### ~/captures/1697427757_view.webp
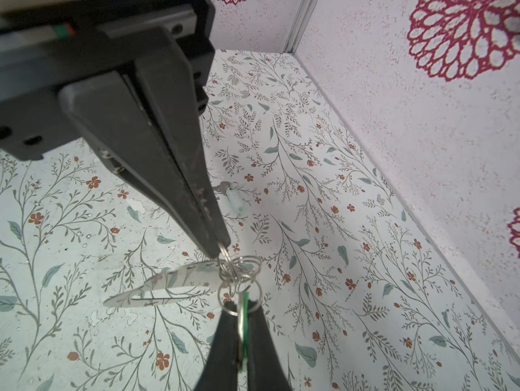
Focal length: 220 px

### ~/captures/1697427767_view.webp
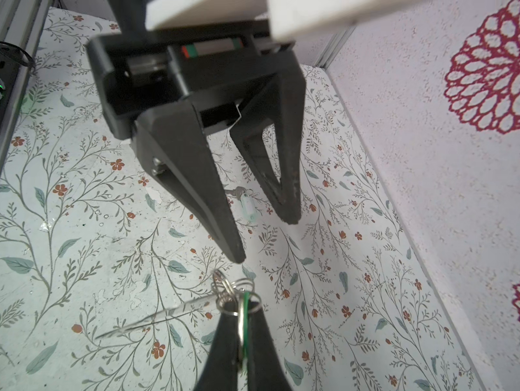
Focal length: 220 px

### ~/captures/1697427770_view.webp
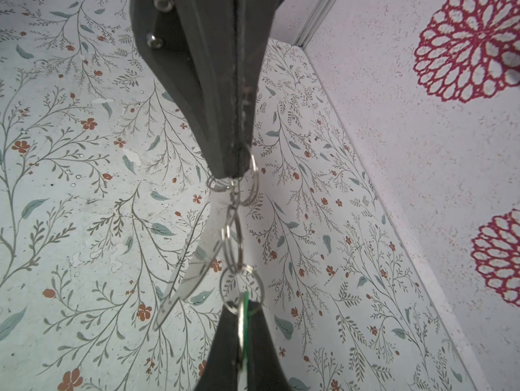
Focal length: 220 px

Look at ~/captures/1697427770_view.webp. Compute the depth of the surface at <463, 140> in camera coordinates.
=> approx. 45.4cm
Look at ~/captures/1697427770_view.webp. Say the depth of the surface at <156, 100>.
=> approx. 35.5cm
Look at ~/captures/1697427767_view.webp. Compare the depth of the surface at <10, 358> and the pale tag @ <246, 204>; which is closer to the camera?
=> the surface at <10, 358>
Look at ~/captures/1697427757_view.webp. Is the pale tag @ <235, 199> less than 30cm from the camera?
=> no
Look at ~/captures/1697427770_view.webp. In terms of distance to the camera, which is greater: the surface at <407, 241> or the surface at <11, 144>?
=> the surface at <407, 241>
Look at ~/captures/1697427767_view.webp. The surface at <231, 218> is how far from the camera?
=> approx. 10.4cm
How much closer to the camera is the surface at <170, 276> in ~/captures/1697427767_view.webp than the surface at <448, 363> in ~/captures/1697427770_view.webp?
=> 13.6cm
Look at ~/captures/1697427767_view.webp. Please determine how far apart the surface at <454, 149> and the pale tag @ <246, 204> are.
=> approx. 44.0cm
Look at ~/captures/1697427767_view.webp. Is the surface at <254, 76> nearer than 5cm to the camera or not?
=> no
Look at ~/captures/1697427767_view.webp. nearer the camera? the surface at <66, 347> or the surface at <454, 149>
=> the surface at <66, 347>
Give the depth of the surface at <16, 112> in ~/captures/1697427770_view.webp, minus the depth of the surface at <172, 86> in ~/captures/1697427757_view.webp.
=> 16.8cm
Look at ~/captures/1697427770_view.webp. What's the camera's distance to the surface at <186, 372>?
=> approx. 23.2cm
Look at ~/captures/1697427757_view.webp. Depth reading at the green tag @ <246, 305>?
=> approx. 8.9cm
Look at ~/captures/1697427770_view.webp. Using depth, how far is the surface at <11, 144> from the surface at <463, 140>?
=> approx. 72.2cm
